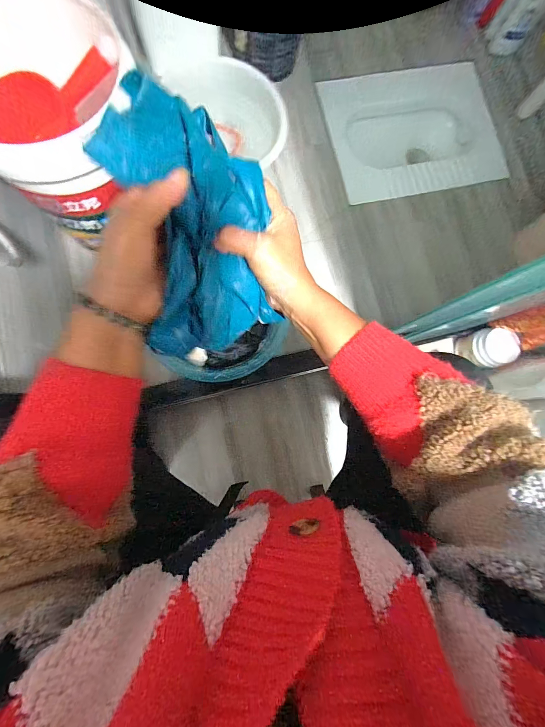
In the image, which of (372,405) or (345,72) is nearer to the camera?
(372,405)

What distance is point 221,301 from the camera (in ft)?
0.95

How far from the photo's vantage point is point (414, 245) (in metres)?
0.90

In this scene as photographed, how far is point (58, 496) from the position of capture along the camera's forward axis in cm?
21.4

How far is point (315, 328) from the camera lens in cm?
28.1

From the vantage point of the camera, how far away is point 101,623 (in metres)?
0.17

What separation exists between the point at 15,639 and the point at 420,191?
1200mm

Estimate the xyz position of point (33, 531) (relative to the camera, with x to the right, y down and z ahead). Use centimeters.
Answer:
(-15.9, 11.1, 19.7)

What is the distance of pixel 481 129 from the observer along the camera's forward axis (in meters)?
0.96

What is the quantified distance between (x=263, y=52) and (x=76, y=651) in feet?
4.09

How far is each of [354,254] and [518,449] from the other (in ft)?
2.51

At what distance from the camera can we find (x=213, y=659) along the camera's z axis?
0.16 metres

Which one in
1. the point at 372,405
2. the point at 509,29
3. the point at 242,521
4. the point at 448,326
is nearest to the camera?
the point at 242,521

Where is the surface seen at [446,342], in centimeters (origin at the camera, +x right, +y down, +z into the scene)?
(48.8, -5.9, 83.0)

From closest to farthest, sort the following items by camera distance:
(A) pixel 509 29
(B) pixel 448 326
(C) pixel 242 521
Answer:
(C) pixel 242 521 → (B) pixel 448 326 → (A) pixel 509 29

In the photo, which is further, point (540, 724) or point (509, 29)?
point (509, 29)

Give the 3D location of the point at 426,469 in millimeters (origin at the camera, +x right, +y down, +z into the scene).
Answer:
(119, 82, 229)

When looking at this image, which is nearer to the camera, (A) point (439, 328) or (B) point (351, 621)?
(B) point (351, 621)

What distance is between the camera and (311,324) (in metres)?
0.28

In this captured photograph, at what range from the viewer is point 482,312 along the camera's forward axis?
29.63 inches

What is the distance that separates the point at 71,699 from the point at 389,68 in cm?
145.3

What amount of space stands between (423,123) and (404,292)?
647 millimetres

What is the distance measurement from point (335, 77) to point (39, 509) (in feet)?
4.36
